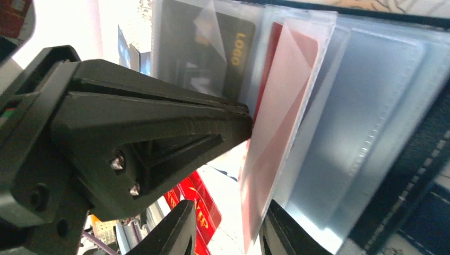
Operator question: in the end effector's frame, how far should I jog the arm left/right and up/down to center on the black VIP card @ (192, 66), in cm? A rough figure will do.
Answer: 2 cm to the left, 5 cm up
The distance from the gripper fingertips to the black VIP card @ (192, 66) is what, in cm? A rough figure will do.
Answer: 9 cm
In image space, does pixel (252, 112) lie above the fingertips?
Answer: yes
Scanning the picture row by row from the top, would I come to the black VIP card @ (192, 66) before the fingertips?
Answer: yes
